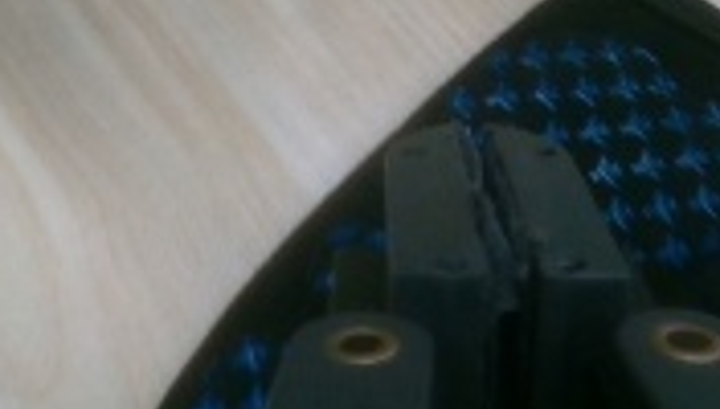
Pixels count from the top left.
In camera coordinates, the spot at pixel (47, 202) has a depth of 14.0 centimetres.
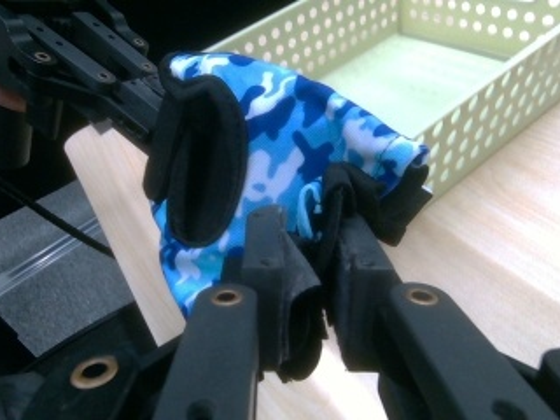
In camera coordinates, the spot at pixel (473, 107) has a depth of 22.2 centimetres.
